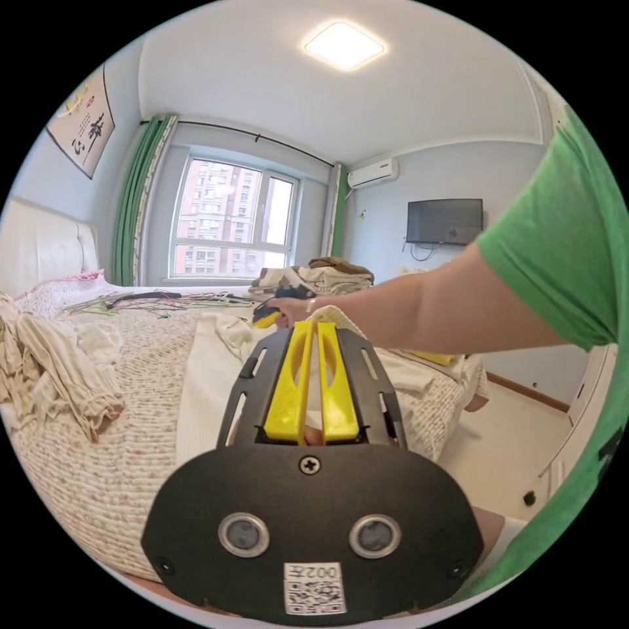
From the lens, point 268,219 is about 291 centimetres away.
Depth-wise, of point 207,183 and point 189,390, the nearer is point 189,390.
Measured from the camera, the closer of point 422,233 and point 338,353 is point 338,353.
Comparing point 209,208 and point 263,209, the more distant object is point 263,209.
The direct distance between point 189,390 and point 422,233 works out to 279 centimetres.
